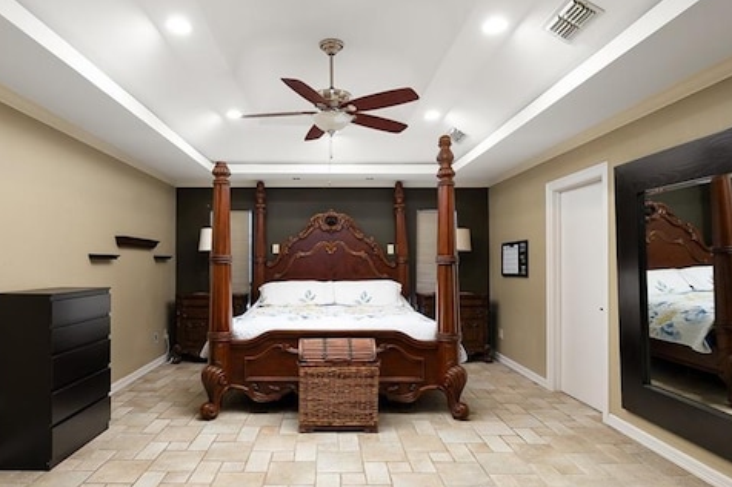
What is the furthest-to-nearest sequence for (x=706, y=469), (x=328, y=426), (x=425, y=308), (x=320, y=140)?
(x=425, y=308) > (x=320, y=140) > (x=328, y=426) > (x=706, y=469)

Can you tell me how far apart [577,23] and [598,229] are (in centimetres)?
196

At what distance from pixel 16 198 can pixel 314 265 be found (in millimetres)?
3375

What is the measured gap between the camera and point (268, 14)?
246 centimetres

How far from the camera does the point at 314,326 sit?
12.3 ft

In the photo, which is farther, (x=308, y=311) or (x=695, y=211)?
(x=308, y=311)

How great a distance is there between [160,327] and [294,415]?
101 inches

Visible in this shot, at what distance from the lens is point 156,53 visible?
8.95 feet

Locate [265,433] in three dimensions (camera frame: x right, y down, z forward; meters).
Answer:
(-0.73, 1.38, 3.15)

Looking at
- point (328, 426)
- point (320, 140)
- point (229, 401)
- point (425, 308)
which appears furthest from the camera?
point (425, 308)

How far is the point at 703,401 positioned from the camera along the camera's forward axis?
2.73m

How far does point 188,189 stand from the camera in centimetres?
589

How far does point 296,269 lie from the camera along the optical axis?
18.7ft

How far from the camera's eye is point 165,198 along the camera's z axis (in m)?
5.49

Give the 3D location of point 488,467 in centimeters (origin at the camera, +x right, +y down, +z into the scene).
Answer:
(73, 135, 271)

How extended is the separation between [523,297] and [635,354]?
1909 mm

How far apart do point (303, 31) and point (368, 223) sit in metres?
3.54

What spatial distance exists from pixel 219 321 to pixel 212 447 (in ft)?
3.21

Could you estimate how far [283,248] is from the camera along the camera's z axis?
5.77 metres

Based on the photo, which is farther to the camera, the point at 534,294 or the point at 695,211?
the point at 534,294

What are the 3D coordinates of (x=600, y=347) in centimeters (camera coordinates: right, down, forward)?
(191, 87, 386)

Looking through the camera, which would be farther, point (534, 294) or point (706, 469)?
point (534, 294)

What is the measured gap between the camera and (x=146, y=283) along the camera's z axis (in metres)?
4.84
